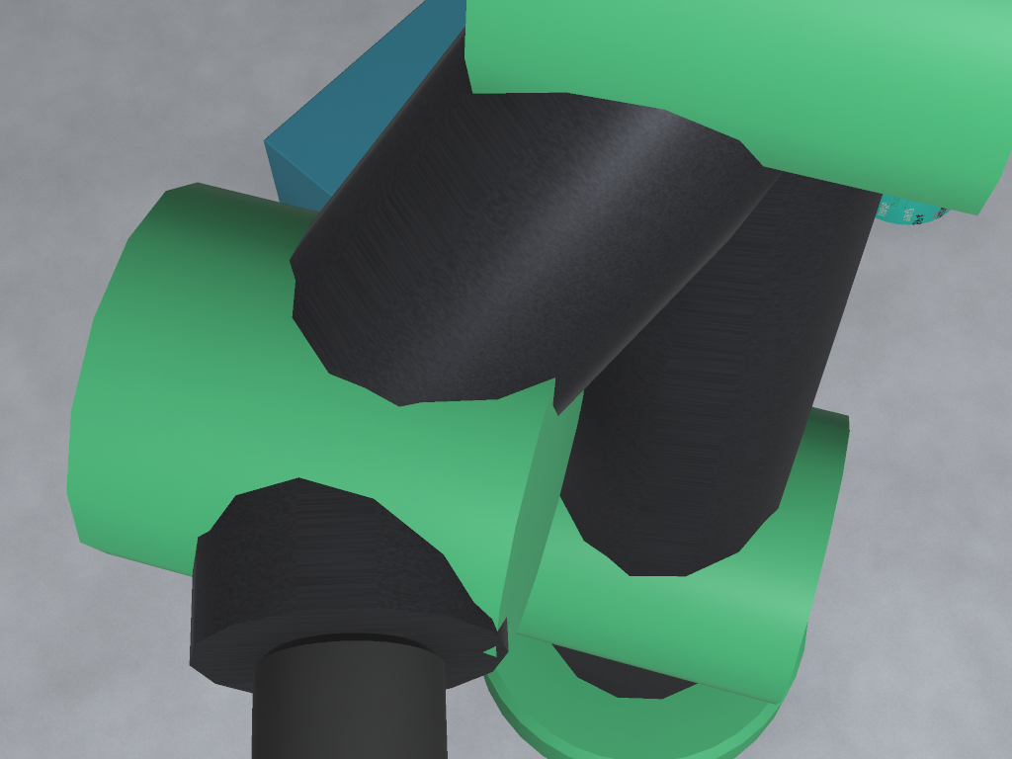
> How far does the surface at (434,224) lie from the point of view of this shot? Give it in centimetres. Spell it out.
Forty-one centimetres.
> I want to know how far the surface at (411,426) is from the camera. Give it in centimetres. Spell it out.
Forty-three centimetres.
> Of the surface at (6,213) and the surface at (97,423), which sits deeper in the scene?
The surface at (6,213).
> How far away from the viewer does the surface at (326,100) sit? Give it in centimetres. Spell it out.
Eighty-two centimetres.
